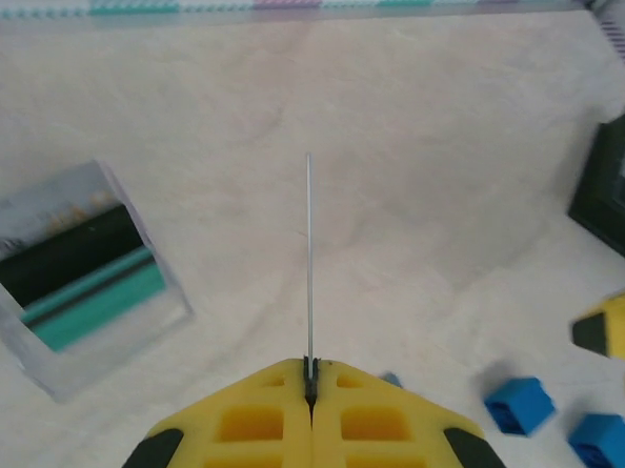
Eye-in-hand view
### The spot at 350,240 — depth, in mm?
384 millimeters

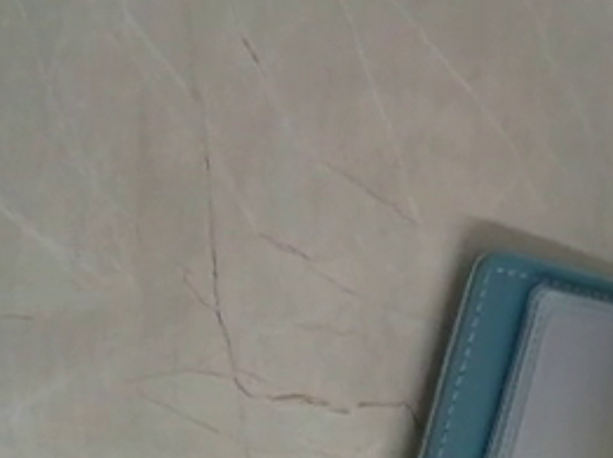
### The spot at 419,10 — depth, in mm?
172 millimeters

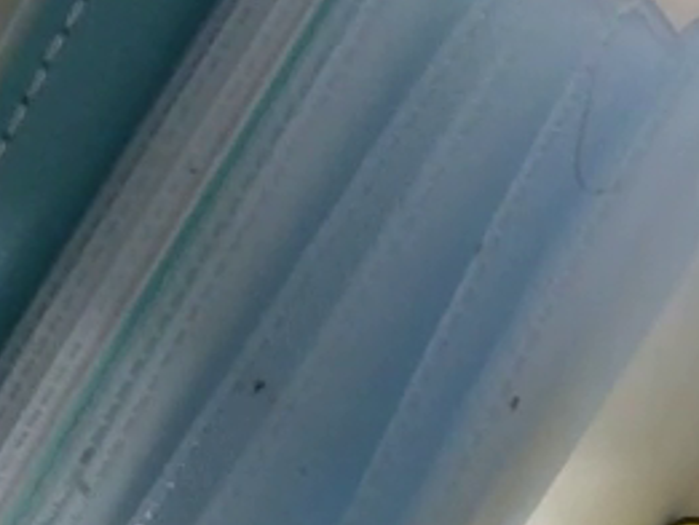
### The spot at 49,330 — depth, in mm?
89 millimeters

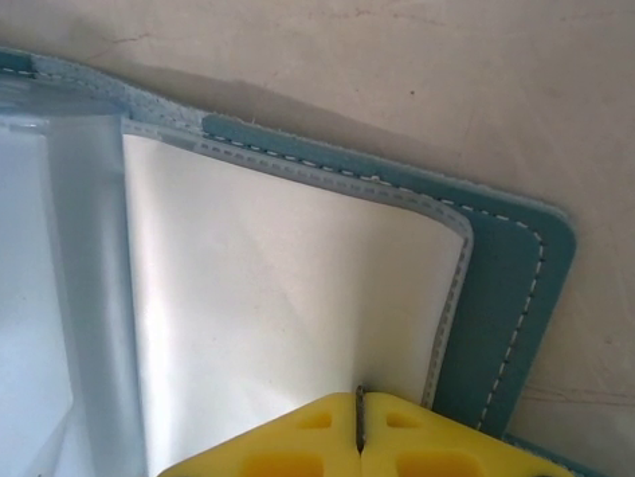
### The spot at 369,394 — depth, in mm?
87 millimeters

